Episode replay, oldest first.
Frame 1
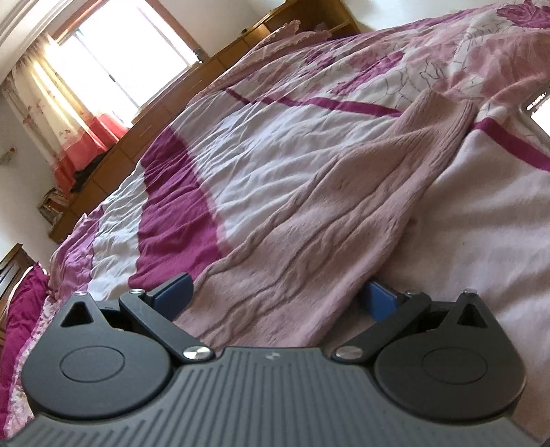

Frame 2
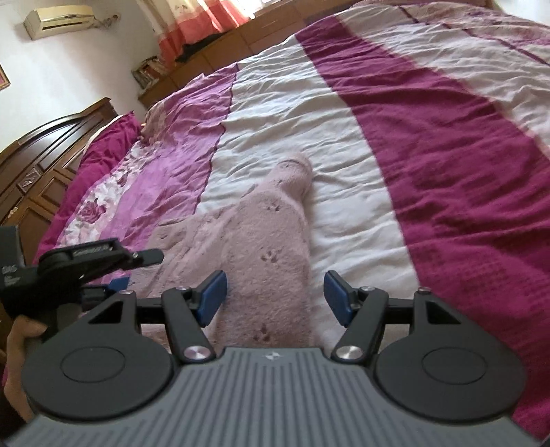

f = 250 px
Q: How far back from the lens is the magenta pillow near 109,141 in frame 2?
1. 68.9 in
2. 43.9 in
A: 2
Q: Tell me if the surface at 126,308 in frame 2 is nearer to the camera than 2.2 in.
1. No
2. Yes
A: 1
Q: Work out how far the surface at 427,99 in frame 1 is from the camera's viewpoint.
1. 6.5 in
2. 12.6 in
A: 1
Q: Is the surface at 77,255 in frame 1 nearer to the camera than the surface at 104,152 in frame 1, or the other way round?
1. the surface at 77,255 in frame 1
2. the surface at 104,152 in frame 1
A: 1
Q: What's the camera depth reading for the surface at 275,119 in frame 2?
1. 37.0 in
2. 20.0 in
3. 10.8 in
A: 2
